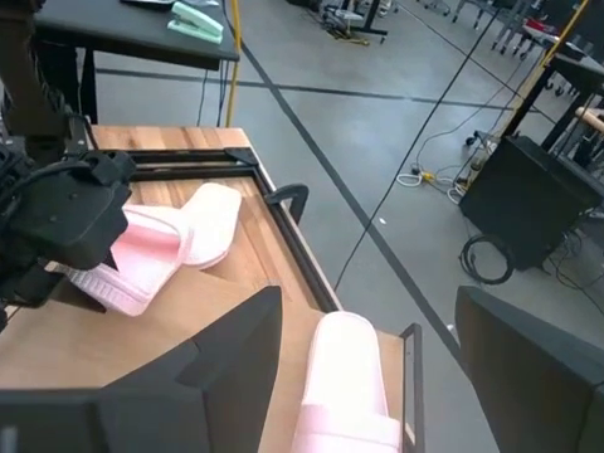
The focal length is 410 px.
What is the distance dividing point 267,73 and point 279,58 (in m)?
0.388

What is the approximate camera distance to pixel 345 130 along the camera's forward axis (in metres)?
2.997

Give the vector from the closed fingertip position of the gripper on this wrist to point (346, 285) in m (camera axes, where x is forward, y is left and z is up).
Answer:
(1.776, -0.190, -0.252)

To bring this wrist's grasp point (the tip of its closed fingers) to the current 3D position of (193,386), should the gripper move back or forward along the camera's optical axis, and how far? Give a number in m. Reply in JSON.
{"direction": "back", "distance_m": 0.049}

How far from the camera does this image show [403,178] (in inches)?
107.07

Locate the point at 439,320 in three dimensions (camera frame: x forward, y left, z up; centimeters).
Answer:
(186.8, -65.0, -44.1)

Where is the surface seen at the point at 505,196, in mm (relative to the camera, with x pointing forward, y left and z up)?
(2293, -1190, 173)

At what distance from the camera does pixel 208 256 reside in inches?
24.65

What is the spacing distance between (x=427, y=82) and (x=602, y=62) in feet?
6.389

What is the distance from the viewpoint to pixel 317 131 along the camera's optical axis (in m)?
2.873

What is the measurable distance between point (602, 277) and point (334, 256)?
5.870 feet

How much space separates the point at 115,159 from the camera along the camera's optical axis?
0.346 metres

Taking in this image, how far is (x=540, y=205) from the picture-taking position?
2.130m

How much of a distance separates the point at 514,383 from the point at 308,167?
247.2cm

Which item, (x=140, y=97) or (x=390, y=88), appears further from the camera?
(x=390, y=88)

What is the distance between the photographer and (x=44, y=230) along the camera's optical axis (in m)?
0.269

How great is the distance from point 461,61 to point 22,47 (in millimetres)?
5527

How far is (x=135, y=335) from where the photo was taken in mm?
425

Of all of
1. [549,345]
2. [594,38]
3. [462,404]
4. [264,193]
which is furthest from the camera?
[594,38]

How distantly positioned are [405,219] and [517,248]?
674mm

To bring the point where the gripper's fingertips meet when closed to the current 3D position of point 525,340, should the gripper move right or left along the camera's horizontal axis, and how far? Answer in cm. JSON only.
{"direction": "right", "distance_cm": 2.1}

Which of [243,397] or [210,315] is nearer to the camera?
[243,397]

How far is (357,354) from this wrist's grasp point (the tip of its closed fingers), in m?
0.349

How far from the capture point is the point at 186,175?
0.838 m

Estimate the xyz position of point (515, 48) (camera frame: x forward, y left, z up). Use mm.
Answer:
(5431, -2970, 2481)

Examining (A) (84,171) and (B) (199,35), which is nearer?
(A) (84,171)

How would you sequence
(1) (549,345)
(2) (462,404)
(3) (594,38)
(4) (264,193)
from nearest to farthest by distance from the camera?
(1) (549,345), (4) (264,193), (2) (462,404), (3) (594,38)
